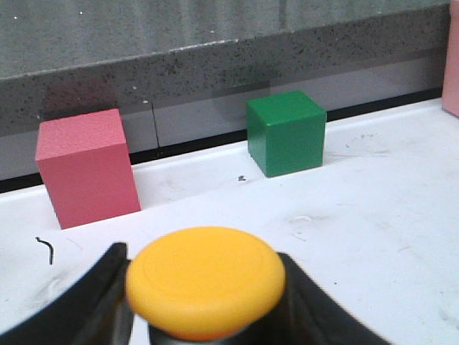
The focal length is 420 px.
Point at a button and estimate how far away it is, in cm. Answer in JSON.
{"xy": [202, 283], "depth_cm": 9.3}
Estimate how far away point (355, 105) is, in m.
0.416
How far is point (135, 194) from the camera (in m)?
0.309
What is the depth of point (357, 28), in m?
0.358
